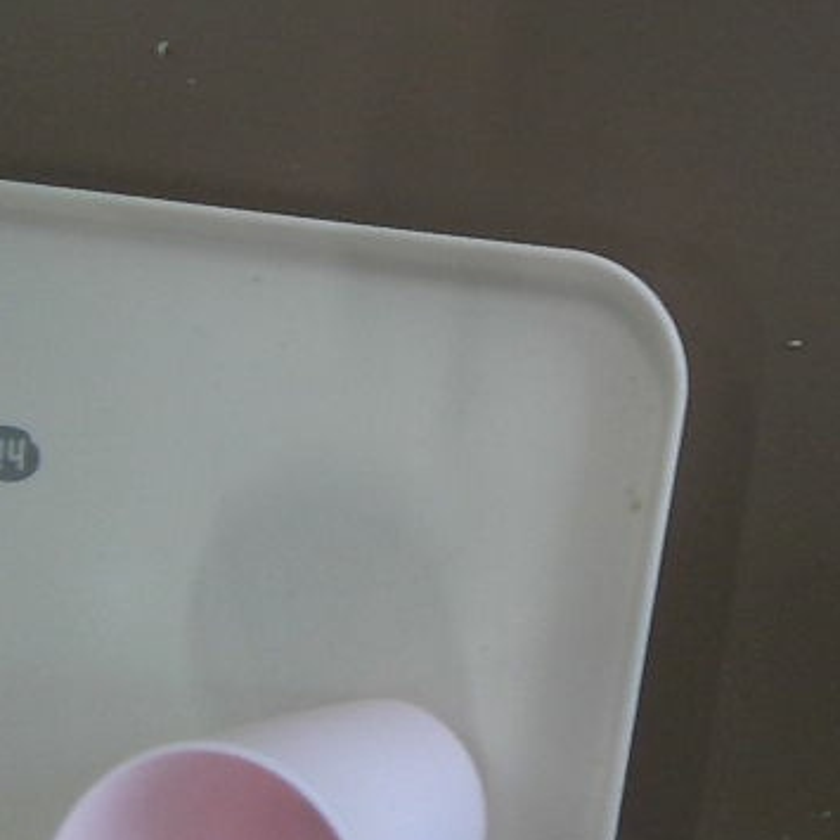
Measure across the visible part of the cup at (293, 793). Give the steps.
Actual size ~ 9.0 cm
Opposite edges: (86, 793), (481, 793)
Apparent size = 481 - 86 = 395 px
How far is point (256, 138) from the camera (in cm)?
31.5
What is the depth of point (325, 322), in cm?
30.2
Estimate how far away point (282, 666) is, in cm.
29.5
